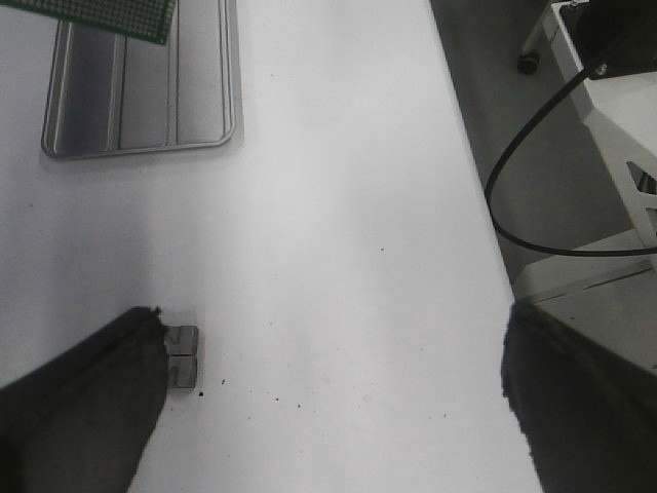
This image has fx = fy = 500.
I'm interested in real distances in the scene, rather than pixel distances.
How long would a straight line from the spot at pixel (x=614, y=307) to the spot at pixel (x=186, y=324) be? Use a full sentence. A string stretched from the spot at pixel (x=614, y=307) to the spot at pixel (x=186, y=324) would measure 56.2 centimeters.
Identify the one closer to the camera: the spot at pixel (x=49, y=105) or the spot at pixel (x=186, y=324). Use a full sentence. Weighing the spot at pixel (x=49, y=105) against the spot at pixel (x=186, y=324) for camera distance, the nearer is the spot at pixel (x=186, y=324).
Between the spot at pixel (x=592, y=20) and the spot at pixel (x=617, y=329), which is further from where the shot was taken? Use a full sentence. Of the spot at pixel (x=617, y=329) and the spot at pixel (x=592, y=20), the more remote from the camera is the spot at pixel (x=617, y=329).
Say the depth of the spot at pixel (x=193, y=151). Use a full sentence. Looking through the camera, the spot at pixel (x=193, y=151) is about 38.8 centimeters away.
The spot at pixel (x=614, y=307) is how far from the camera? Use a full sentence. In this image, the depth of the spot at pixel (x=614, y=307) is roughly 65.2 centimeters.
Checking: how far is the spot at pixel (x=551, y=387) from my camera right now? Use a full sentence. The spot at pixel (x=551, y=387) appears at a camera distance of 8.9 centimeters.
